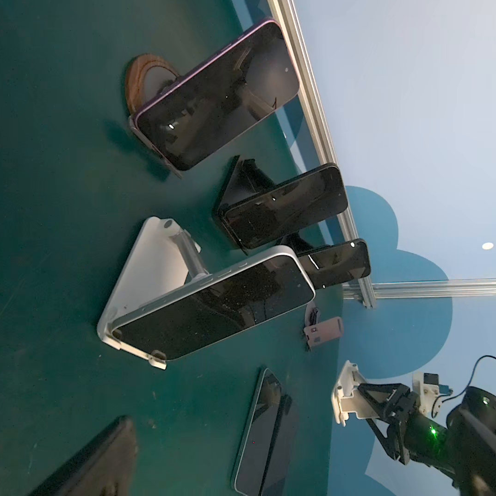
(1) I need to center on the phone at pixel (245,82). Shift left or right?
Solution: left
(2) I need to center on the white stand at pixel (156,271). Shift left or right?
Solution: left
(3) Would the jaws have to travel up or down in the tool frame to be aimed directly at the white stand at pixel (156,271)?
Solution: down
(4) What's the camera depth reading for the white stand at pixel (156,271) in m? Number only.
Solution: 0.275
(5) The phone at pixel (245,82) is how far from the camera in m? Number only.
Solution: 0.264
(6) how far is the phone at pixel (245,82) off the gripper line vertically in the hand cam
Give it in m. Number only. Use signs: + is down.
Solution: -0.078
